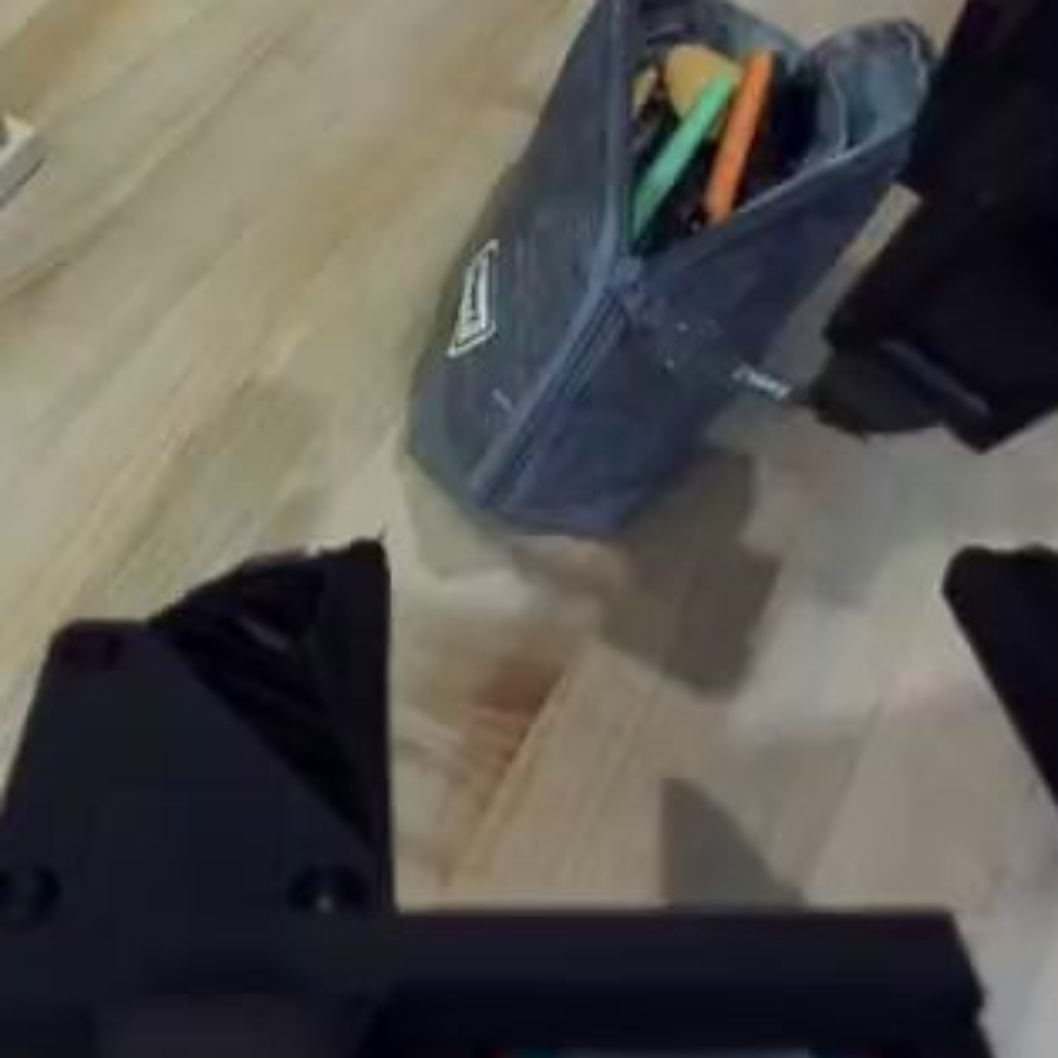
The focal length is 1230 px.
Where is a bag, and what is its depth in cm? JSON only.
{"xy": [658, 267], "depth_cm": 35.2}
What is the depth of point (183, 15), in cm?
51.5
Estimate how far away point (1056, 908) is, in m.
0.358
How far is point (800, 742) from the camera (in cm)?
37.8
